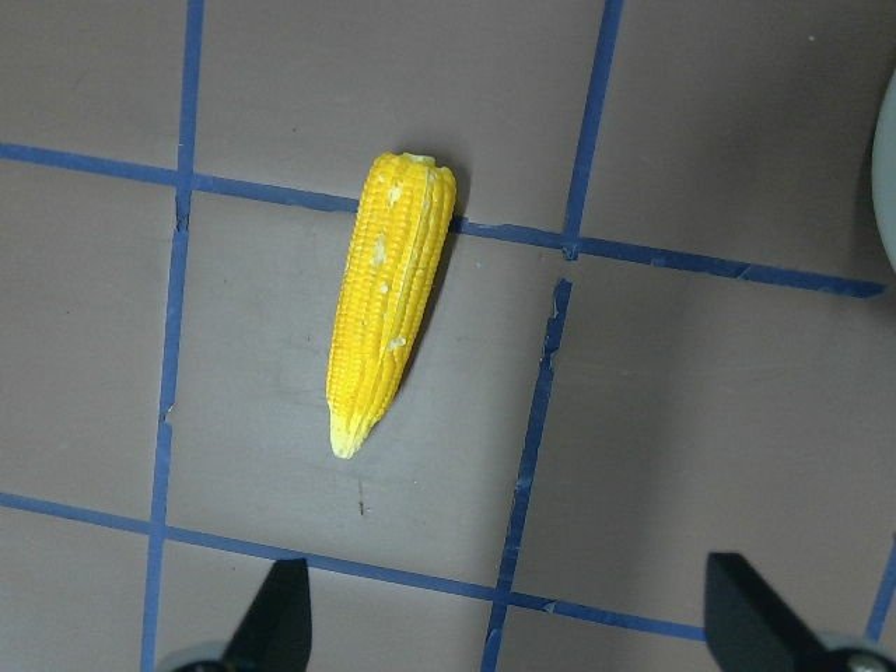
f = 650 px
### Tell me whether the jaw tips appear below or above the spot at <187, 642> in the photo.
Above

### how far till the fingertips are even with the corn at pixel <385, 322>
Approx. 205 millimeters

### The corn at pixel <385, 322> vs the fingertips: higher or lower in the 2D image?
Higher

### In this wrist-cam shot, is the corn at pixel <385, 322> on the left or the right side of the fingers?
Left

